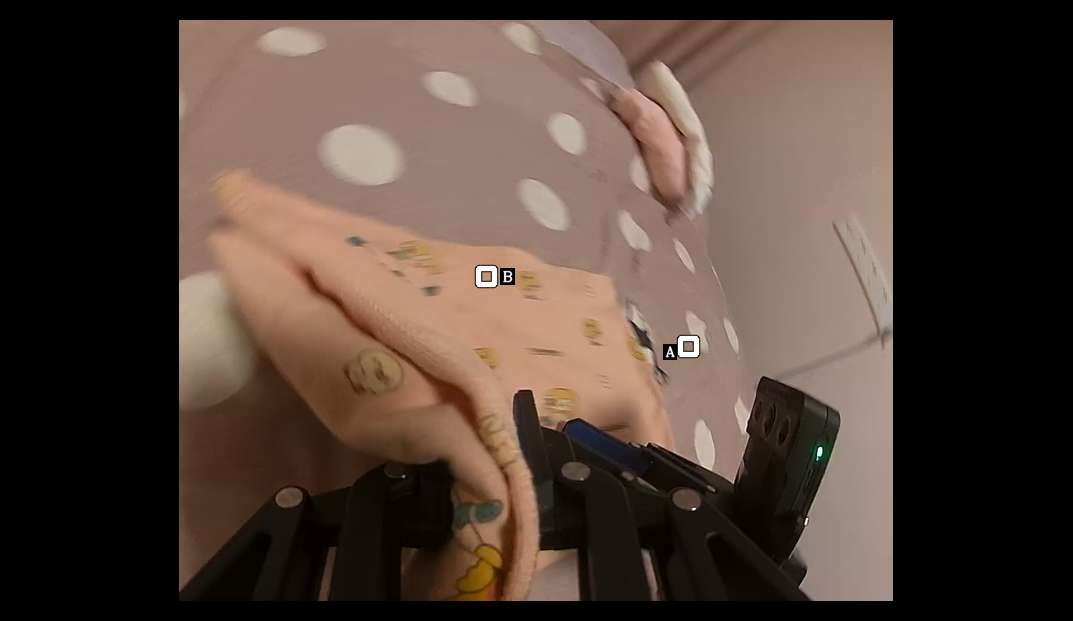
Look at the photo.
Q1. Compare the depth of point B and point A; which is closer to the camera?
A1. point B

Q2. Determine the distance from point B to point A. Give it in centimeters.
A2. 37.1 centimetres

